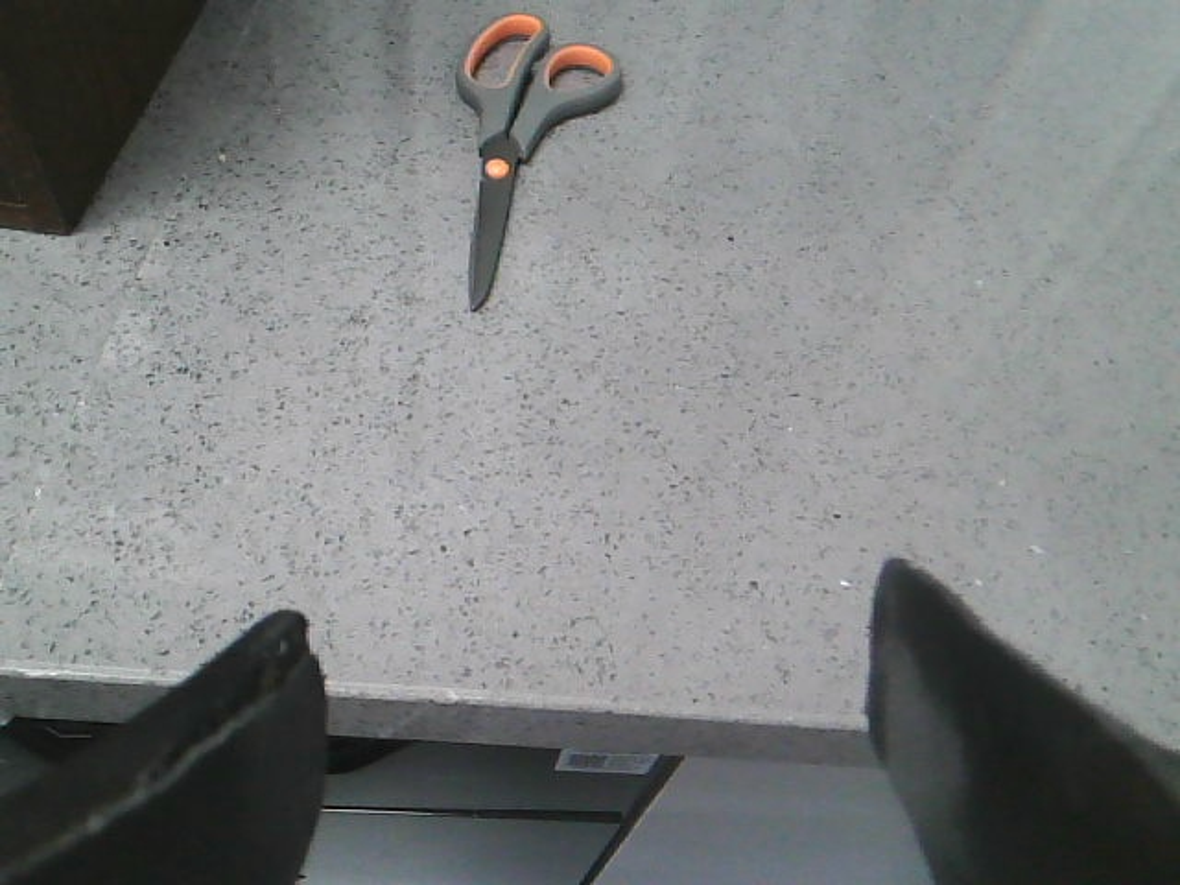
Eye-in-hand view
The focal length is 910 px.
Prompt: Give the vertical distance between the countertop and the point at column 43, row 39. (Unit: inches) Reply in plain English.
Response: Its height is 2.7 inches.

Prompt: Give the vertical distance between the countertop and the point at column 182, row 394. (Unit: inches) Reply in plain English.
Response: Its height is 0.0 inches.

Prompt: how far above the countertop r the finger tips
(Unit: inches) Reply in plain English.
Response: The drop is 6.2 inches.

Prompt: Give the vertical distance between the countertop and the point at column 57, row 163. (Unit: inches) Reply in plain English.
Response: Its height is 1.1 inches.

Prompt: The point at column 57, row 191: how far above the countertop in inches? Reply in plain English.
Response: Its height is 0.8 inches.

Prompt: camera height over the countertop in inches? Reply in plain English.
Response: The camera is at 10.5 inches.

